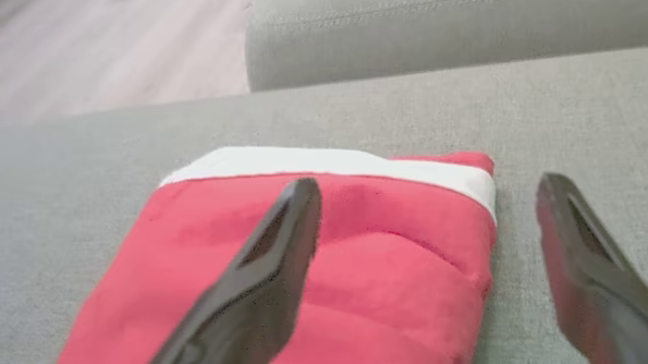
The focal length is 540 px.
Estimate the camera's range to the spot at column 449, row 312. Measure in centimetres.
16.6 centimetres
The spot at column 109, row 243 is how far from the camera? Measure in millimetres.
310 millimetres
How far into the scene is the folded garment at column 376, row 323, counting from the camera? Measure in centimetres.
15.8 centimetres
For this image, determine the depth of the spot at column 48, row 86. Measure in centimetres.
150.2 centimetres
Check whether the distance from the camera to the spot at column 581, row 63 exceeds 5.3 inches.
Yes
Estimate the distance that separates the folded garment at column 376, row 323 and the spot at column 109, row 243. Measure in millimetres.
198 millimetres
